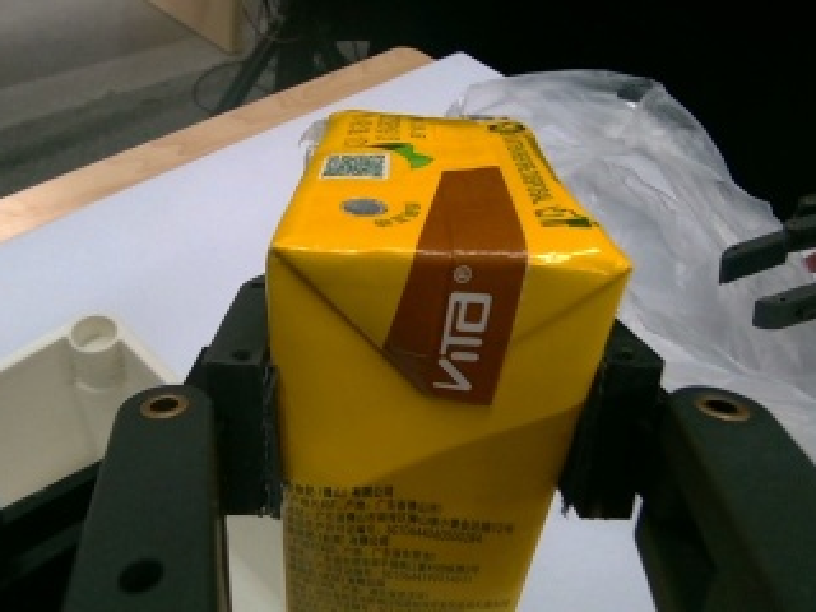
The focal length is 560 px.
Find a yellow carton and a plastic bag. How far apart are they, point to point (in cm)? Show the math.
Yellow carton: pixel (450, 274), depth ≈ 6.6 cm
Plastic bag: pixel (628, 146), depth ≈ 45.1 cm
Difference across the image ≈ 25.1 cm
Depth difference = 45.1 - 6.6 = 38.5 cm
Distance = √(difference across the image² + depth difference²) = √(25.1² + 38.5²) = 46.0 cm
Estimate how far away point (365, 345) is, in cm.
7.1
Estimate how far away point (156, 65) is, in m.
1.719
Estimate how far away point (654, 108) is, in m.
0.430
